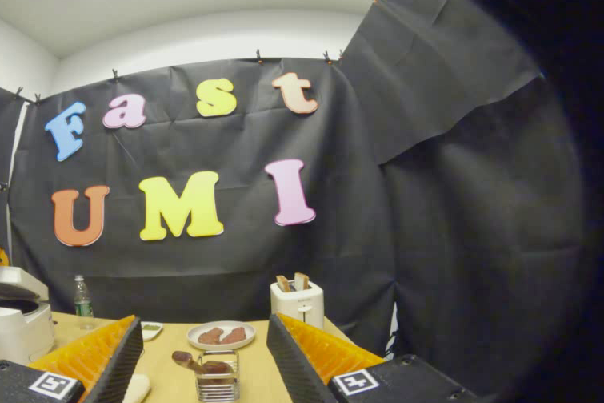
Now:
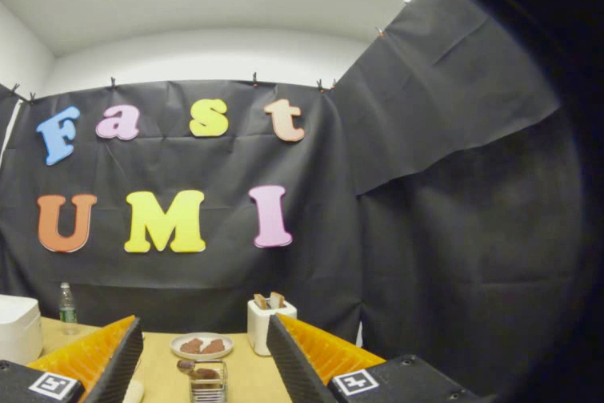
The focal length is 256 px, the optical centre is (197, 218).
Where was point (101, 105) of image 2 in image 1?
[105, 97]
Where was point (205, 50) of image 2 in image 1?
[205, 35]
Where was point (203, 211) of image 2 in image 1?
[219, 192]
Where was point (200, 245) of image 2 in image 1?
[218, 228]
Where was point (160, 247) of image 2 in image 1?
[176, 232]
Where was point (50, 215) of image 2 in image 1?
[65, 210]
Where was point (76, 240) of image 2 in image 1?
[91, 233]
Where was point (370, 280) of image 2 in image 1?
[403, 256]
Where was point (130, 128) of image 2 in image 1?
[137, 116]
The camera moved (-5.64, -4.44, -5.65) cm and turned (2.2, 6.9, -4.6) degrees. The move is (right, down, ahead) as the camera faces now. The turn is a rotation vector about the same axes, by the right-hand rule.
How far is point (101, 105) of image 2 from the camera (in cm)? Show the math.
Same point in image 1: (105, 97)
Lens distortion: too large to triangulate
Estimated depth ≈ 123.5 cm
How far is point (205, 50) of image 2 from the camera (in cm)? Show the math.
Same point in image 1: (205, 35)
Lens distortion: too large to triangulate
Estimated depth ≈ 165.9 cm
